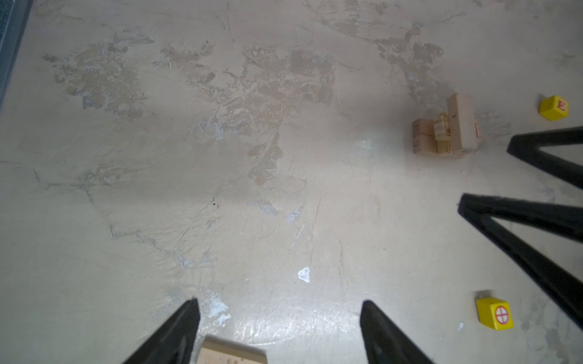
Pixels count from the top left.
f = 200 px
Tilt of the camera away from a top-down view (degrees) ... 15
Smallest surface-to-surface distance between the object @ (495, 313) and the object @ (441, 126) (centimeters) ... 21
